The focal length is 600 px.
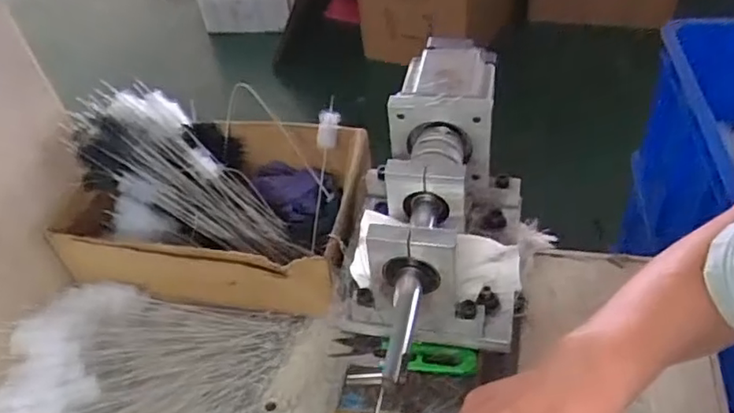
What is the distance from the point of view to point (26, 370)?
0.495m

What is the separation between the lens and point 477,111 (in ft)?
1.605

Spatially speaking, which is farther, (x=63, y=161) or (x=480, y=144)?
(x=63, y=161)

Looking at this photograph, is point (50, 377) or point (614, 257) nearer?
point (50, 377)

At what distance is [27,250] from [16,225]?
1.00 inches

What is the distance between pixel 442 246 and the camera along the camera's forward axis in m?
0.400

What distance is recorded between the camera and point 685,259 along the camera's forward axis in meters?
0.396

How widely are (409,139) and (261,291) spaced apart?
192mm

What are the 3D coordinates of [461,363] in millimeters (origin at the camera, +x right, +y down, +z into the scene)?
(75, 125, 481)

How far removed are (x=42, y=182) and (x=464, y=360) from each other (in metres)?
0.438

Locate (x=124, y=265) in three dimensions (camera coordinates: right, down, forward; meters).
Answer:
(-0.228, 0.055, 0.566)

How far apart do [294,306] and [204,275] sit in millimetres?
88

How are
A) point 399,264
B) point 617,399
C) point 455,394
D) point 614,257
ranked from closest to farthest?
point 617,399
point 399,264
point 455,394
point 614,257

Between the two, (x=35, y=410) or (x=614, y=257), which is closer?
(x=35, y=410)

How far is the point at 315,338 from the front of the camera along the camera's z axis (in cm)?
55.3

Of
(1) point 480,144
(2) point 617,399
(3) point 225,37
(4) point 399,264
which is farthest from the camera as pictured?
(3) point 225,37

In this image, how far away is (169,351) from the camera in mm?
541

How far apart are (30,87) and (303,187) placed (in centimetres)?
28.0

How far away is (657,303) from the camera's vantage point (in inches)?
14.51

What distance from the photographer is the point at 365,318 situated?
478 mm

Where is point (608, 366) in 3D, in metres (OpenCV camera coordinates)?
(0.138, 0.092, 0.347)

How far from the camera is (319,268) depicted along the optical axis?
1.698ft

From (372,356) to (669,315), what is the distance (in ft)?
0.749
